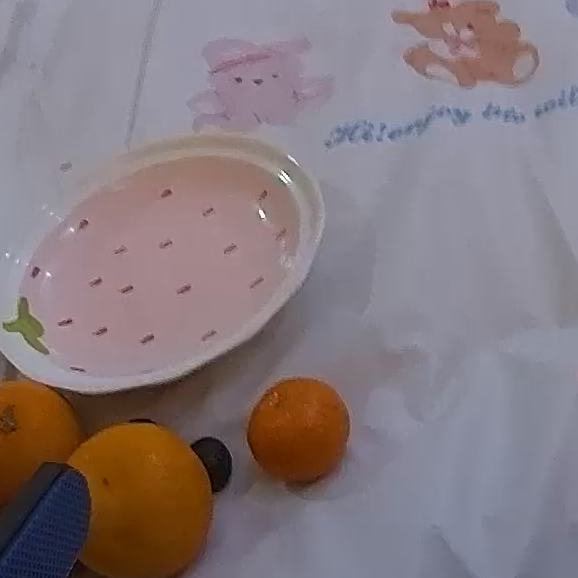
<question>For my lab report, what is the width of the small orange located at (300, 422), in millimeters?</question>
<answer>41 mm</answer>
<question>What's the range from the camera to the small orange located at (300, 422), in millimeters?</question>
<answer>239 mm</answer>
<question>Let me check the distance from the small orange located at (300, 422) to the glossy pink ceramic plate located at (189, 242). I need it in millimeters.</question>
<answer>164 mm</answer>
